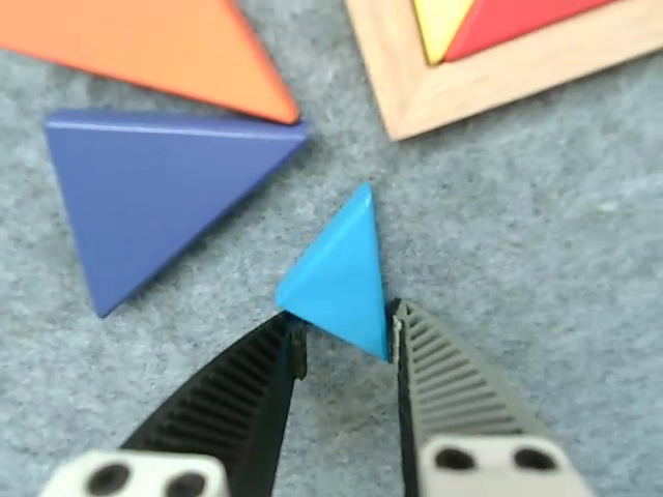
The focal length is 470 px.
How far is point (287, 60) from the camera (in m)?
0.09
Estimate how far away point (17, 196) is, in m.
0.10
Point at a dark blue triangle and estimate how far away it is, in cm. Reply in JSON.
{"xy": [145, 196], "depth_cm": 9.1}
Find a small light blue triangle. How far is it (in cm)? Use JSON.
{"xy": [338, 273], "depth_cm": 10.3}
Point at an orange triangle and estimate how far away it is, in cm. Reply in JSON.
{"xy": [155, 48], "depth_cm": 7.7}
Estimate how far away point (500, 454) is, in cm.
7.2
